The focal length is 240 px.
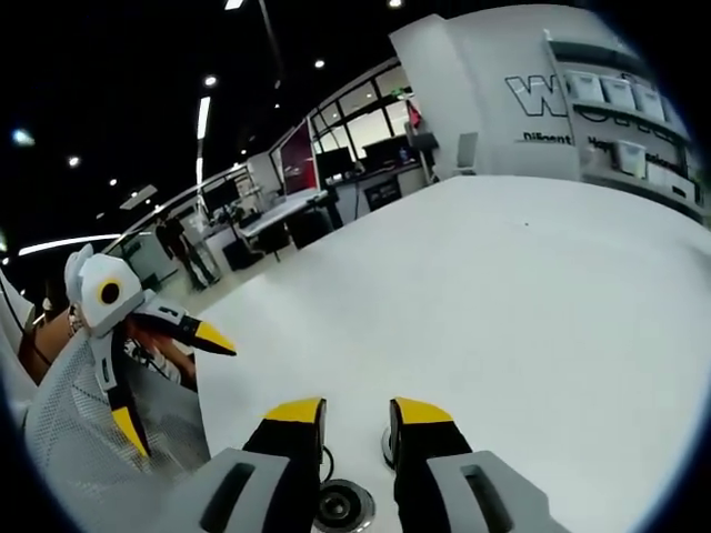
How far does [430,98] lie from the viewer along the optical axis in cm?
169.0

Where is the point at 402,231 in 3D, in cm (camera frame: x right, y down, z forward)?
(9.7, -11.5, 50.1)

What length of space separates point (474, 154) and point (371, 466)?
2.203 metres

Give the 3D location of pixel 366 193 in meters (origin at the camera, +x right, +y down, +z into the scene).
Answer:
(0.068, -0.814, 2.015)

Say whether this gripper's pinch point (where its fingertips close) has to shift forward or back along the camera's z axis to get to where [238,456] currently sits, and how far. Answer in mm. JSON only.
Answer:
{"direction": "back", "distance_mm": 71}

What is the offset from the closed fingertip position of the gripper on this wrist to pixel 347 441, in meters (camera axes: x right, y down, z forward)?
(-0.013, 0.060, 0.026)

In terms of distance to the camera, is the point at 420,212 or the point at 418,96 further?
the point at 418,96

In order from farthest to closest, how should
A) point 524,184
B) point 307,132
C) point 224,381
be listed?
point 524,184, point 307,132, point 224,381

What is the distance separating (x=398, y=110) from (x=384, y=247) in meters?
3.254

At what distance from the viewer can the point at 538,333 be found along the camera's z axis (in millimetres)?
173

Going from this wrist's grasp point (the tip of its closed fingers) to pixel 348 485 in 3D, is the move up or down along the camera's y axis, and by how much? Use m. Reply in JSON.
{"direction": "down", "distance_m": 0.064}

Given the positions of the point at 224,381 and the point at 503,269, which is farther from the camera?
the point at 503,269

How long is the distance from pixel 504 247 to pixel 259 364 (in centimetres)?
39.6

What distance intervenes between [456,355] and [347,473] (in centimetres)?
13.6

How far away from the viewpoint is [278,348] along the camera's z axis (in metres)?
0.279

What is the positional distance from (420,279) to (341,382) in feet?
0.592

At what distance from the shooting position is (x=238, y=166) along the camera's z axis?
14.109ft

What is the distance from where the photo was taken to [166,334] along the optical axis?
7.46 inches

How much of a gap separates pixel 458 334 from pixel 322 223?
2.194 m

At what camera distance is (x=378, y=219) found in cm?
64.8

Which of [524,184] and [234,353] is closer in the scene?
[234,353]

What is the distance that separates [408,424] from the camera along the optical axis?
2.96 inches

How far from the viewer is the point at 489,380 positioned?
0.519 ft

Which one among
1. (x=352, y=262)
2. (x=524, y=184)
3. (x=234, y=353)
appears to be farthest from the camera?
(x=524, y=184)

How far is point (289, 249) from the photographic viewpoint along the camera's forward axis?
337.6cm

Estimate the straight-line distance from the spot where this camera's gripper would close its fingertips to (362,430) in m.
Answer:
0.061

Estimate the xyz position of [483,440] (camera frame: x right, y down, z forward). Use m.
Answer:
(0.086, 0.108, 0.118)
